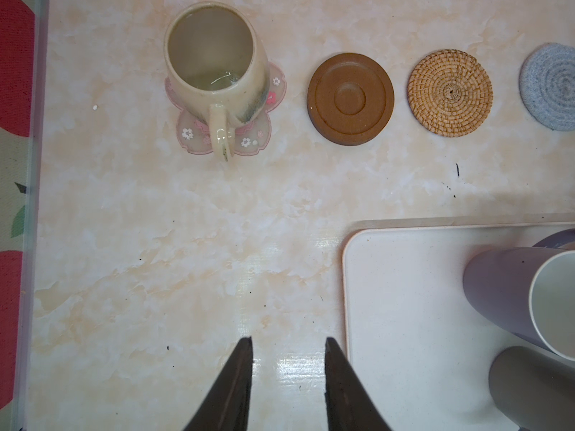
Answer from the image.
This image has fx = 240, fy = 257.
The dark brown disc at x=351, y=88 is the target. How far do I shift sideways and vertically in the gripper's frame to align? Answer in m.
right by 0.086 meters, up by 0.080 meters

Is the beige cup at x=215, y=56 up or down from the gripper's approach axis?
up

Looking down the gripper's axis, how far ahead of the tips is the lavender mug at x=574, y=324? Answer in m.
0.097 meters

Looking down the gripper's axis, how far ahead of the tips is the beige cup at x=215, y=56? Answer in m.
0.262 meters

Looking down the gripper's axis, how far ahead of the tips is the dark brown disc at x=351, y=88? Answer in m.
0.278 meters

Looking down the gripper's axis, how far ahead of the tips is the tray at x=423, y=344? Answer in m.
0.125 meters

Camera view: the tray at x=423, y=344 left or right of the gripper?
right

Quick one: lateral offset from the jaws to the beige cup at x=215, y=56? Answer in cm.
left by 7.9 centimeters

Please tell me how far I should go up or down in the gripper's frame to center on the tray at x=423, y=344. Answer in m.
down by 0.172 meters

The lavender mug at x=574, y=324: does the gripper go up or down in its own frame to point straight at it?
down

